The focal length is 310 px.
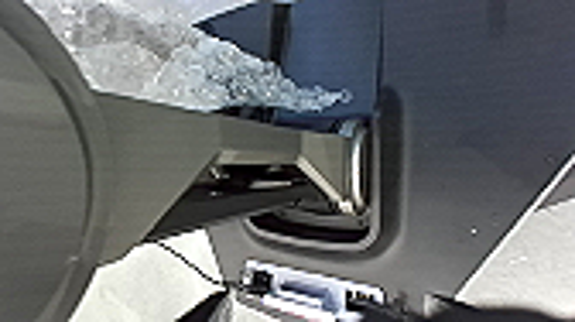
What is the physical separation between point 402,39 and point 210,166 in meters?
0.337

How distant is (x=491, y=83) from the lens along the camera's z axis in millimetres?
366

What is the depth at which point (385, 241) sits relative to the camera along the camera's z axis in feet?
1.341

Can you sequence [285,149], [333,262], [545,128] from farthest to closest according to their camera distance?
[333,262]
[545,128]
[285,149]

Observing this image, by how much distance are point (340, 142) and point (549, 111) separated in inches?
9.13

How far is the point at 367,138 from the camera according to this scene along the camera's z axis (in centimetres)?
38.5

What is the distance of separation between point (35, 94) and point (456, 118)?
0.403 metres

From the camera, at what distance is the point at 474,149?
37.1 centimetres

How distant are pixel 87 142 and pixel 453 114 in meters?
0.389

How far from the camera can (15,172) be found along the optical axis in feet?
0.290

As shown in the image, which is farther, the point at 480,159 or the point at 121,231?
the point at 480,159

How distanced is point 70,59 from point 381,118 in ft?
1.175

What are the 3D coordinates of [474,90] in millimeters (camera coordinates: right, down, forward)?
(226, -85, 372)

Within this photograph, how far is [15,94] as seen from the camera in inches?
3.45

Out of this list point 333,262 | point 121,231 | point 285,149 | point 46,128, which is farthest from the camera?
point 333,262

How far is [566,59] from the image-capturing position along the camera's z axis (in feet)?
1.097

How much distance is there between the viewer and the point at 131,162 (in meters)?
0.141

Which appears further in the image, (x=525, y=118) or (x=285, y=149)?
(x=525, y=118)

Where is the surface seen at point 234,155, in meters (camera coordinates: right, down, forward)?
(-0.034, -0.003, 0.205)

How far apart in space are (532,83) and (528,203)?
0.135m

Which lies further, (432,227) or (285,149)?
(432,227)

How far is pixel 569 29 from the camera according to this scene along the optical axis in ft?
1.088

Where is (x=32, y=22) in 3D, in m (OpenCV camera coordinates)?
(-0.087, -0.047, 0.105)
